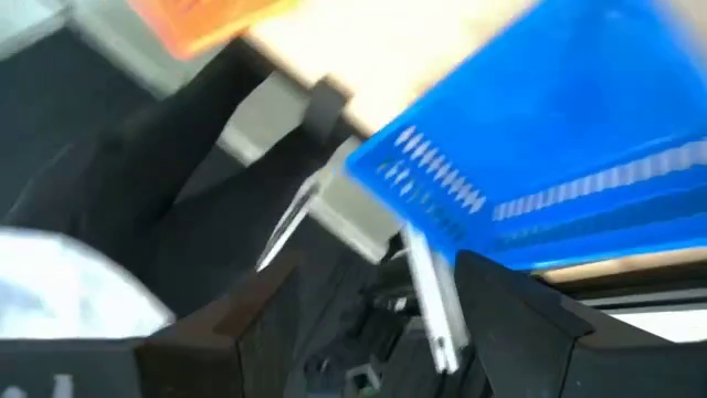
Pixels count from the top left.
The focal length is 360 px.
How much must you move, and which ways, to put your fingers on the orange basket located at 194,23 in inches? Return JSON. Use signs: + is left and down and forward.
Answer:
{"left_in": 4.0, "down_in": -3.1, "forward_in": 5.4}
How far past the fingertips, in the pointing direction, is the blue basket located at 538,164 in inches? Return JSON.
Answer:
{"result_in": 4.4}
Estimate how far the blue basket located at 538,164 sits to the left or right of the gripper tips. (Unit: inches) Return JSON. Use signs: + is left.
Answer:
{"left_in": -4.0}
